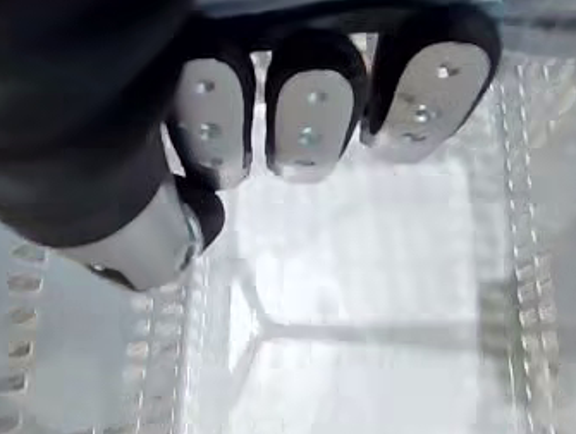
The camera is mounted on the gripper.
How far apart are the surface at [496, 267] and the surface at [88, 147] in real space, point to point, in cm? About 31.8 centimeters
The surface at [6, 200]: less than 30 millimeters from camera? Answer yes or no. No
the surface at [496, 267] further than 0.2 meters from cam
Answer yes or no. Yes
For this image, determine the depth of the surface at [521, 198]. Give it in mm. About 305 millimeters
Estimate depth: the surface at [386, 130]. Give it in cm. About 10.4 centimeters
